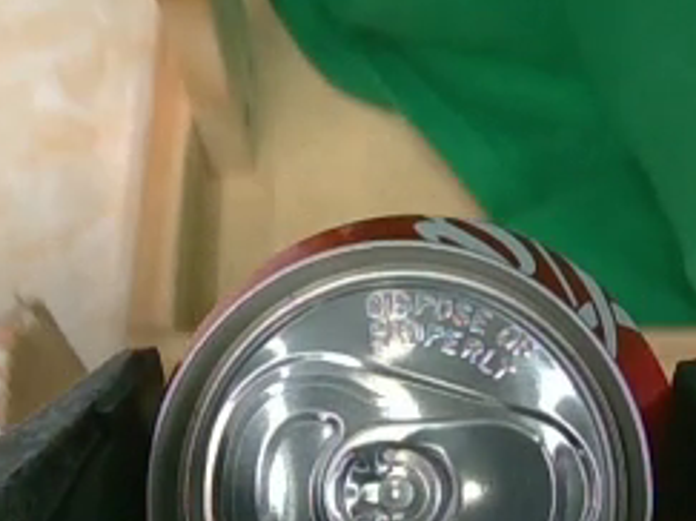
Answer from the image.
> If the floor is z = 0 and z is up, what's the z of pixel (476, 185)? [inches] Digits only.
0.9
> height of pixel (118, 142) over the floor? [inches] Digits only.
0.0
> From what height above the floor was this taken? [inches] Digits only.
16.1
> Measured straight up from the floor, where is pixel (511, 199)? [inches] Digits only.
1.0
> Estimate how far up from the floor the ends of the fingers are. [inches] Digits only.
10.4
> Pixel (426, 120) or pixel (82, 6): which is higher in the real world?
pixel (426, 120)
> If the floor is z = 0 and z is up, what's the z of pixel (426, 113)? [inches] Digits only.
1.0
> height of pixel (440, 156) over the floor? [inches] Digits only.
0.9
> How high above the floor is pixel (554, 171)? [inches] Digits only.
1.2
